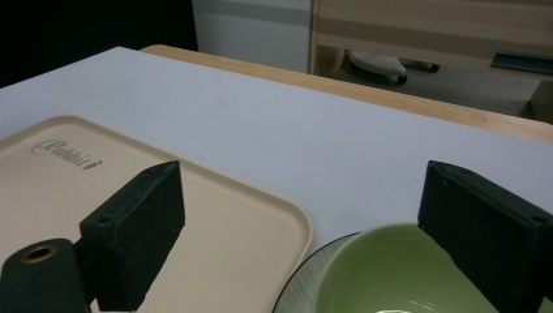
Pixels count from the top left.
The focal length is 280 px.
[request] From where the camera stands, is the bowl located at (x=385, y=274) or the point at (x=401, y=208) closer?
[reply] Going with the bowl located at (x=385, y=274).
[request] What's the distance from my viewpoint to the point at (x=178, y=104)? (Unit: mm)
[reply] The point at (x=178, y=104) sits about 413 millimeters away.
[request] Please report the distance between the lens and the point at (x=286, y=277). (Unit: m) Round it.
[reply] 0.21 meters or so.
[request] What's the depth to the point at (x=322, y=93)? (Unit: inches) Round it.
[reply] 17 inches from the camera.
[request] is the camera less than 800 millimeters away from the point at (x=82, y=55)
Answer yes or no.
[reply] no
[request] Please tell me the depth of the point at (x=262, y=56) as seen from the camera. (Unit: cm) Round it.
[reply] Maybe 155 centimeters.
